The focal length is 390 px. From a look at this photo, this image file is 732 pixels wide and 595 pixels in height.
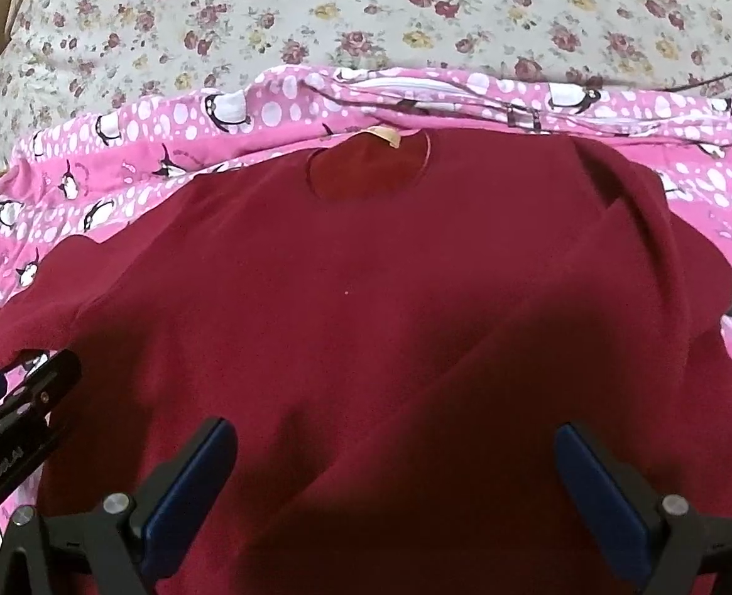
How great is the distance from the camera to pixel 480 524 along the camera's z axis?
3.91 inches

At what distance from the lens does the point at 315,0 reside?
31.0cm

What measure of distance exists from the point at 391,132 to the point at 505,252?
6.44 inches

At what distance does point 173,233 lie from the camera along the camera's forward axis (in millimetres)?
261

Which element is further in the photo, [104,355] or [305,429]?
[104,355]

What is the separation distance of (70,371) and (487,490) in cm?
19.5

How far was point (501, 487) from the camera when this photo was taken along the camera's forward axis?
10.4 centimetres

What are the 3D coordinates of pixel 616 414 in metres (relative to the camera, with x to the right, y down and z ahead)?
(0.085, 0.040, 0.108)

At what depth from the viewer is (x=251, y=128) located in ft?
1.089

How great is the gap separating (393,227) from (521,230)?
2.92 inches

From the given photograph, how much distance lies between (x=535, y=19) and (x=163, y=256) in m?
0.381

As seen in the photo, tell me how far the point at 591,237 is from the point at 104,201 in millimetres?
496

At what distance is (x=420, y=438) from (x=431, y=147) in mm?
233

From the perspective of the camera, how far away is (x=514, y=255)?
0.188 m

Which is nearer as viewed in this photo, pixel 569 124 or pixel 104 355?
pixel 104 355

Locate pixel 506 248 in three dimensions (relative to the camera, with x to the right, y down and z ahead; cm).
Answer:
(7.3, -2.6, 19.3)

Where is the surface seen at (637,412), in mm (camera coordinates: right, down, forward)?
(94, 40, 106)

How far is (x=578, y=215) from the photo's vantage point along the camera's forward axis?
0.664 ft

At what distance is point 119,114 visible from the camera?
349mm

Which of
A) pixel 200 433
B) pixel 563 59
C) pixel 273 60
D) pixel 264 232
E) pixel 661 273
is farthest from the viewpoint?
pixel 273 60

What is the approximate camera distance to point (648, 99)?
25.2cm

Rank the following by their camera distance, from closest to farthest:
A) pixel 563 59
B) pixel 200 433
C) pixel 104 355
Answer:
1. pixel 200 433
2. pixel 104 355
3. pixel 563 59

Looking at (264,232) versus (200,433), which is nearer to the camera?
(200,433)
